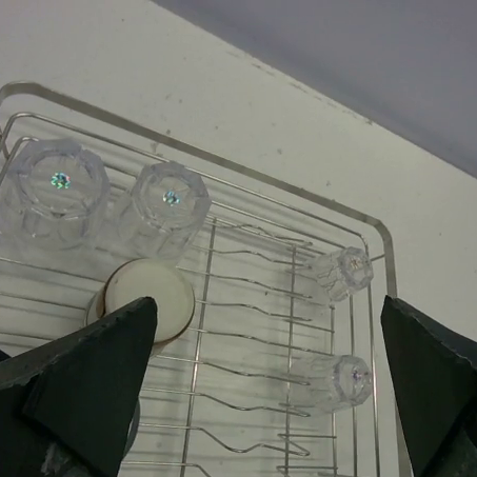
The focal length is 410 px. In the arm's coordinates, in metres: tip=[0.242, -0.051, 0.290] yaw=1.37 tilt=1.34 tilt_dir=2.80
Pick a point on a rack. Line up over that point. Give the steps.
Rack: at (221, 439)
Where the gripper would land: (109, 401)
Offset right in the picture ≈ 0.113 m
Offset up in the picture ≈ -0.029 m
Picture right, in the arm's axes = (cos(yaw), sin(yaw)) = (cos(1.37), sin(1.37)) = (0.199, 0.980)
Picture up, in the arm's axes = (-sin(yaw), cos(yaw)) = (-0.980, 0.199)
Move = offset right × picture right + offset up × picture up = 0.113 × (0.199, 0.980) + (-0.029) × (-0.980, 0.199) = (0.051, 0.105) m
New position = tip + move = (0.242, -0.051) + (0.051, 0.105) = (0.293, 0.054) m
Length of the move = √(0.051² + 0.105²) = 0.117 m
Lined up before moving (within 0.02 m)? 0.117 ≥ 0.02, so no
